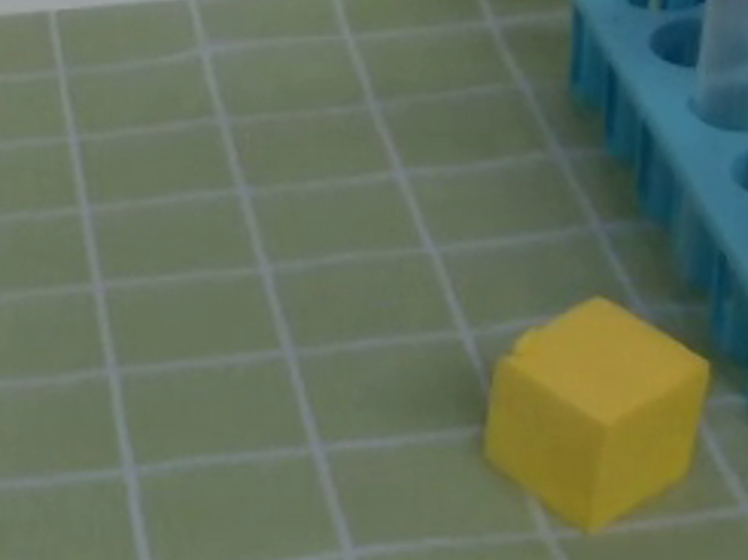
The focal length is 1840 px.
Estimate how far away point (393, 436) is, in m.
0.501
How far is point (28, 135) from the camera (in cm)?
63.0
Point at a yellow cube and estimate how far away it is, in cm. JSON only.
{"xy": [600, 406], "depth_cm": 44.6}
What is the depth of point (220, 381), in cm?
52.4
